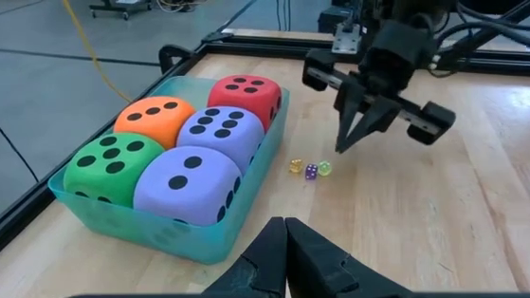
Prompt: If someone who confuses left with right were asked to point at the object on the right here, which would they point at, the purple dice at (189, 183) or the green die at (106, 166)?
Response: the green die

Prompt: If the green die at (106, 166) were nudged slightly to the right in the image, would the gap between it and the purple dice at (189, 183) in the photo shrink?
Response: yes

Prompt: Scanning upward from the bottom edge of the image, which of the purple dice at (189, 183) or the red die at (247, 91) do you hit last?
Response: the red die

